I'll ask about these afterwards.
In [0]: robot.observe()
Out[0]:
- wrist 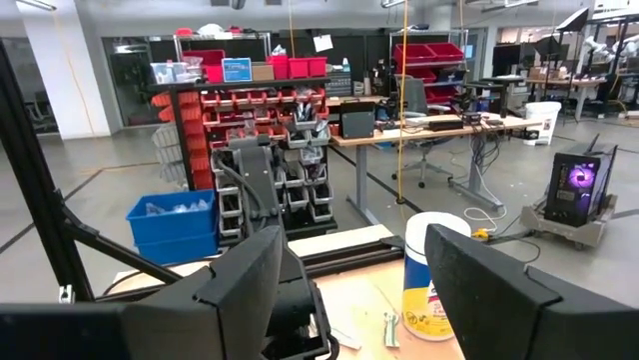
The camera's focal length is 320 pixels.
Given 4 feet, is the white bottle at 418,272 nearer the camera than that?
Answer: yes
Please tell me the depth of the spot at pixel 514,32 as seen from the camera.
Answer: I'd estimate 17.2 feet.
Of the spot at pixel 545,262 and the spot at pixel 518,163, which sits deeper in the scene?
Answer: The spot at pixel 518,163 is further away.
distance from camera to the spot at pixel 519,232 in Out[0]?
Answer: I'd estimate 8.0 feet.
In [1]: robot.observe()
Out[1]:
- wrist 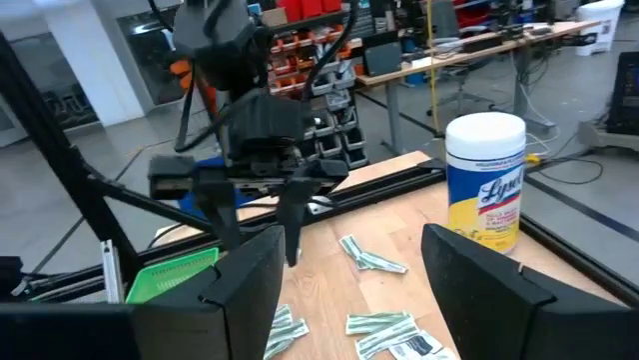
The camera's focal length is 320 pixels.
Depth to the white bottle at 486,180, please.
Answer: Maybe 1.5 feet.
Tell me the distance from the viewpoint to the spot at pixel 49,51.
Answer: Maybe 16.3 feet.
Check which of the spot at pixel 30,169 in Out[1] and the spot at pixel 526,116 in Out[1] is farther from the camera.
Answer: The spot at pixel 30,169 in Out[1] lies farther out.
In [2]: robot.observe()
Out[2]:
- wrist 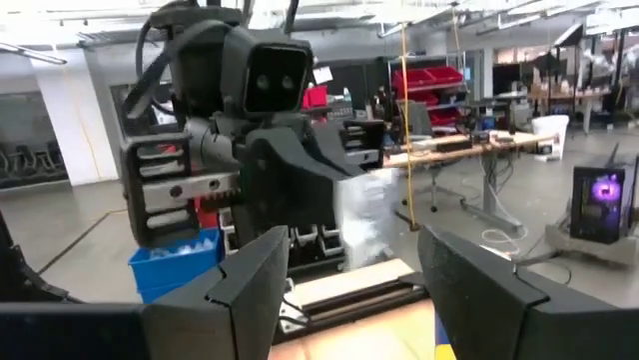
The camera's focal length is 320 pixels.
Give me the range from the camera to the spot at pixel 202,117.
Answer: Close to 0.9 feet.
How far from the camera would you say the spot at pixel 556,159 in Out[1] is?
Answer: 7.1 feet from the camera.
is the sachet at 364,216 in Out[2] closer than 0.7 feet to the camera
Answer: yes
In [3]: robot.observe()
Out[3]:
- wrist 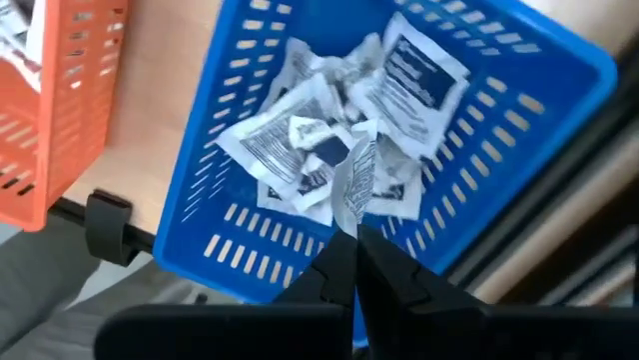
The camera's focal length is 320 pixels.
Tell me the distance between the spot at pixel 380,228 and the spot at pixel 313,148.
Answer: Roughly 0.2 feet in a straight line.
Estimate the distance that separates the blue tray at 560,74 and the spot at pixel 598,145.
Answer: 0.2 feet or so.
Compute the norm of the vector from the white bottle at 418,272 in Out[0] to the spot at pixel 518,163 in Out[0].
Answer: They're about 12.9 feet apart.
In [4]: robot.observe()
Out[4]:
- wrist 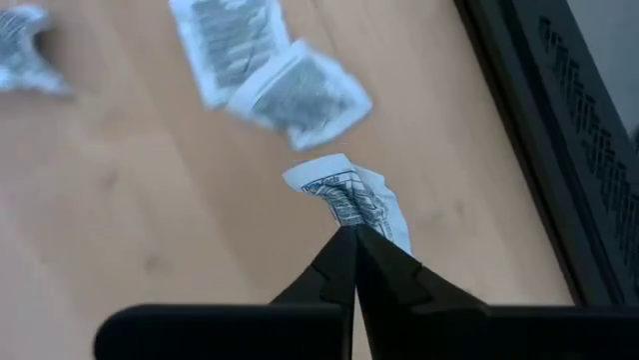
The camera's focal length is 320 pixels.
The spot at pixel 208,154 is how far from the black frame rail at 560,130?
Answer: Around 0.6 feet.
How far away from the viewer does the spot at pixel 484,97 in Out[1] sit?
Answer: Roughly 11.1 feet.
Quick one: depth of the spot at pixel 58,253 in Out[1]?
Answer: 8.3 feet, roughly.
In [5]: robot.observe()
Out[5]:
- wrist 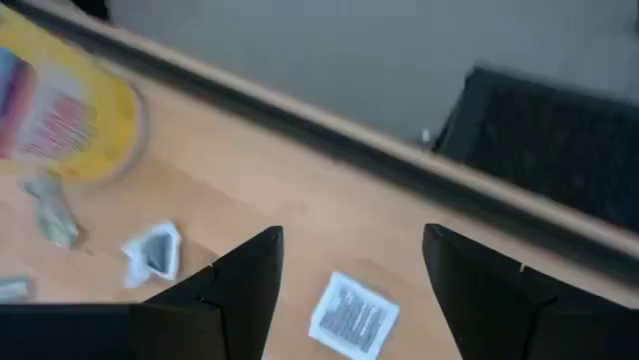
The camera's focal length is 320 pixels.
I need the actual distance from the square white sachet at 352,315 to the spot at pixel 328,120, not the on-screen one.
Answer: I'd say 0.5 feet.
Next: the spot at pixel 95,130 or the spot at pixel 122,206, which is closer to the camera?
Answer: The spot at pixel 95,130 sits closer.
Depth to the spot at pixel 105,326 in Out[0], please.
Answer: It's about 0.1 feet away.
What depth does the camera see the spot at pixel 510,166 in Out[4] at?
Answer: It's roughly 0.6 feet from the lens.
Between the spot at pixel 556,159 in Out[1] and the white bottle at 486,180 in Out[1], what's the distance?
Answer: My estimate is 7.2 feet.
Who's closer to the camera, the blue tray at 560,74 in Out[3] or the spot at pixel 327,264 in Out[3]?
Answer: The spot at pixel 327,264 in Out[3] is closer to the camera.
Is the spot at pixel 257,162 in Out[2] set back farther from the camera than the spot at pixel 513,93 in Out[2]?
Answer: no
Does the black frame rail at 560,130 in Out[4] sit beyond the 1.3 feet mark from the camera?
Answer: no
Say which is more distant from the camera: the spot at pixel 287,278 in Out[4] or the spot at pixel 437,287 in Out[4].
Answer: The spot at pixel 287,278 in Out[4] is the farther one.
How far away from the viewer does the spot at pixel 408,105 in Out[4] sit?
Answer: About 0.5 feet from the camera.
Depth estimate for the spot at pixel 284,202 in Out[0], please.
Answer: It's roughly 7.9 feet from the lens.
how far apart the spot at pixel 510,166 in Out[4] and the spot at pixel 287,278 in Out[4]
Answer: It comes to 0.4 feet.
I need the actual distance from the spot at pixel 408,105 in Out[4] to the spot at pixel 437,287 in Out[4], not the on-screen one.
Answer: 0.4 feet or so.
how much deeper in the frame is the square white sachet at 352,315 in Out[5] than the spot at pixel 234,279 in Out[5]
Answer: by 0.5 feet
